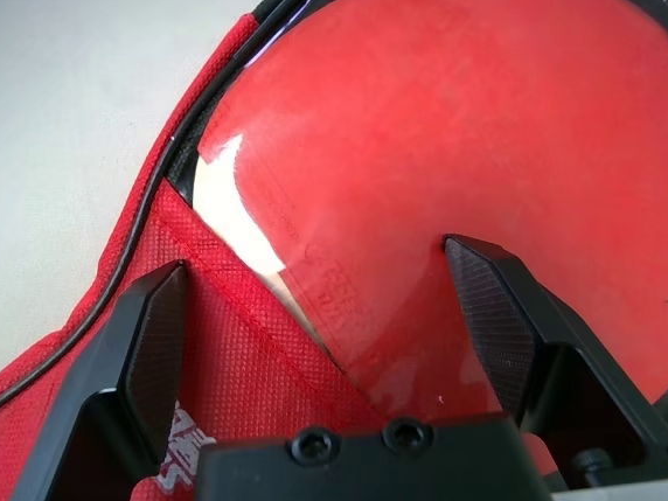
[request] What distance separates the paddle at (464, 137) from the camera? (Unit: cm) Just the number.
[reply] 13.1
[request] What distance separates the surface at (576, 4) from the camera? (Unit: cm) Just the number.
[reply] 13.7
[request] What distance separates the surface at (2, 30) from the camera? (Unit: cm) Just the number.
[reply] 13.9
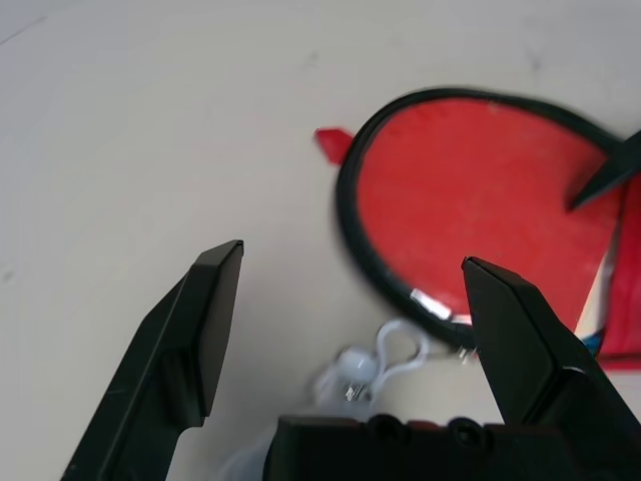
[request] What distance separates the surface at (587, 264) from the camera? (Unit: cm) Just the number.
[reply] 20.7
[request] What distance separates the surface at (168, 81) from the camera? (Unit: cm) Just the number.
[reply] 26.6
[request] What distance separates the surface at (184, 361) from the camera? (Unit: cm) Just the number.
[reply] 7.9
